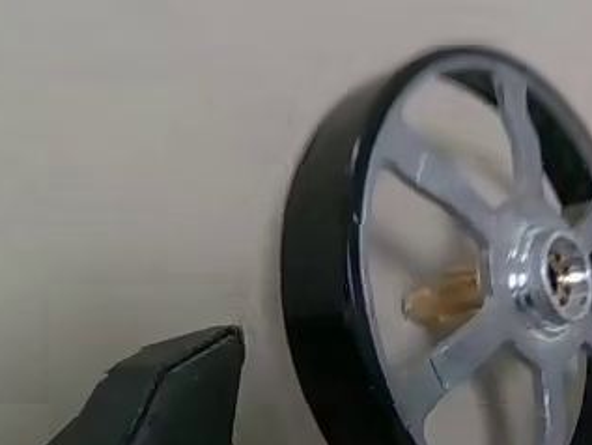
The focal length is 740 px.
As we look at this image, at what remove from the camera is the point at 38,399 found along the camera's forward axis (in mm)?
99

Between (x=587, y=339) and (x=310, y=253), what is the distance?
2.49 inches

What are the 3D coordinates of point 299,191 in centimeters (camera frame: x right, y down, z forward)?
(0.1, -0.5, 13.0)

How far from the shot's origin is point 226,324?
115 millimetres

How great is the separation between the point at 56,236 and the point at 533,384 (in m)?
0.090

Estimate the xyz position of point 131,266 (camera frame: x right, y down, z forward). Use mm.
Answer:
(-23, 7, 112)

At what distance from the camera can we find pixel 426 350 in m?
0.135

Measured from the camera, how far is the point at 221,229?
0.122 m

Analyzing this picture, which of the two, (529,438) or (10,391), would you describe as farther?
(529,438)

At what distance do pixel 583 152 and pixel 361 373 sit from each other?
87 millimetres

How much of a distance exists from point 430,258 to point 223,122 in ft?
0.157

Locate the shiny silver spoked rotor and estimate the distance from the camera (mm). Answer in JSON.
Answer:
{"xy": [521, 268], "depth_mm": 134}

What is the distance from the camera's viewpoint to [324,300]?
0.116 meters

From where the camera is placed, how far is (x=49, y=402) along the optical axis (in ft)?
0.326

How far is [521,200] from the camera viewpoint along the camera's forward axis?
143 mm

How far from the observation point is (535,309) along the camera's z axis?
133mm
